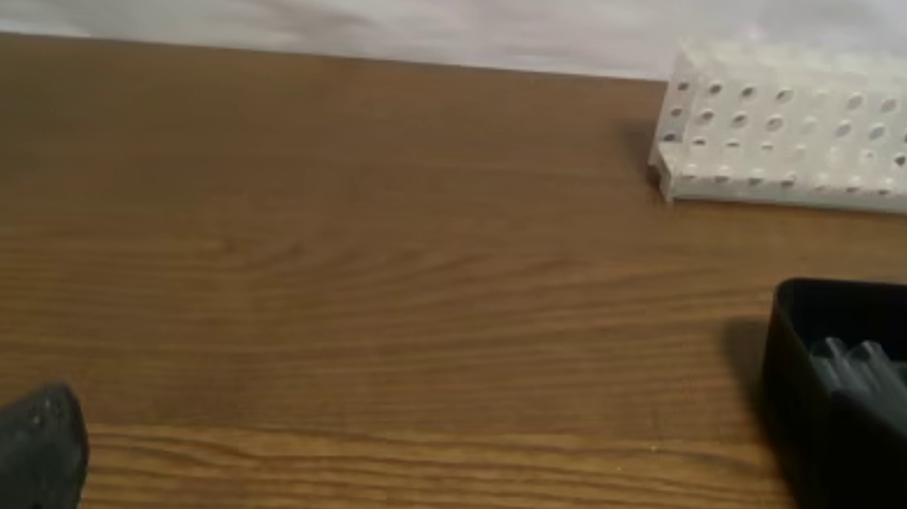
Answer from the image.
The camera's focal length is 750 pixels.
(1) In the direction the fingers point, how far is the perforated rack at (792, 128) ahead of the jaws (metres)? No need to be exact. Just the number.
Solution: 0.36
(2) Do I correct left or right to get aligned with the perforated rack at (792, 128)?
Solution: right
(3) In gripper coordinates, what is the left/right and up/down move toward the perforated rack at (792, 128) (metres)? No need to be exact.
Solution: right: 0.20 and down: 0.11
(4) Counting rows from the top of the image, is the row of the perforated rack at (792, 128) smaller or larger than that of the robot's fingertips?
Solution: smaller
